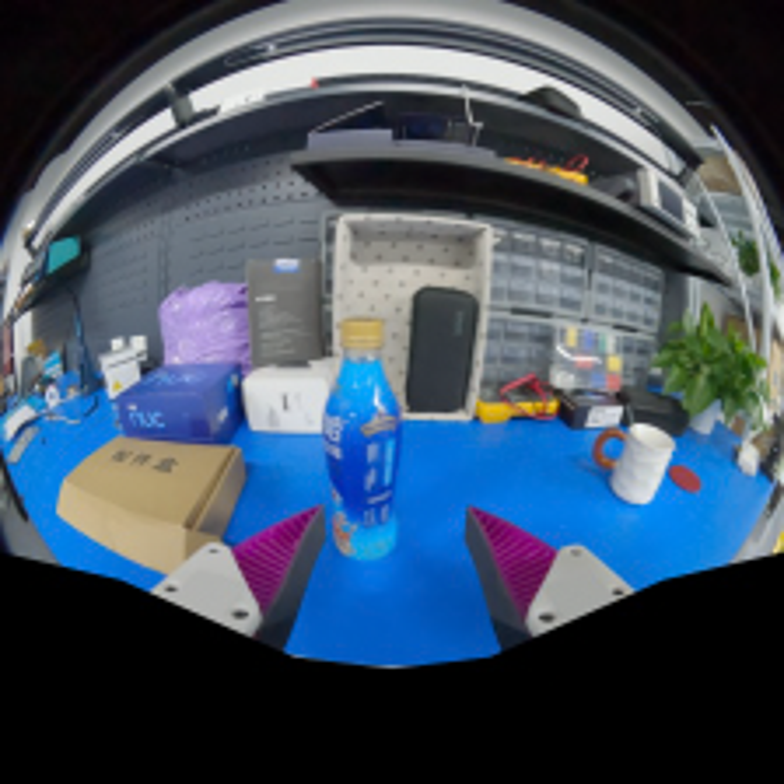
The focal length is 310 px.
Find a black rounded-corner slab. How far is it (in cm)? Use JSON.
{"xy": [442, 351], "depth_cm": 50.2}
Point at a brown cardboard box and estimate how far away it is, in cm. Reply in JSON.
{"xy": [148, 498], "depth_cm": 20.6}
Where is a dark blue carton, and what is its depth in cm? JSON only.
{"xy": [176, 404], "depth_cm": 36.0}
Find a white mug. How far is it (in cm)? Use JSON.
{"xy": [642, 460], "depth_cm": 28.3}
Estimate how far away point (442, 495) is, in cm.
35.7
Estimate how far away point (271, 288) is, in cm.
48.8
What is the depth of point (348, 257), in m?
0.50
